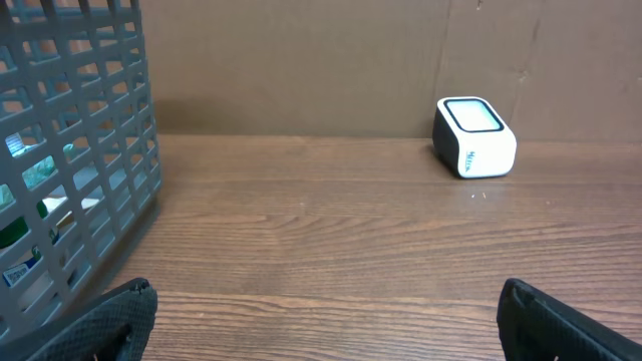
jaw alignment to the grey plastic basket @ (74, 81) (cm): left: 17.6 / up: 3.5
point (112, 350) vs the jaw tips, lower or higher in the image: lower
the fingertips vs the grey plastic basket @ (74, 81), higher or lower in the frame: lower
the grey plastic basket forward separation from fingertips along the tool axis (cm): 16.7
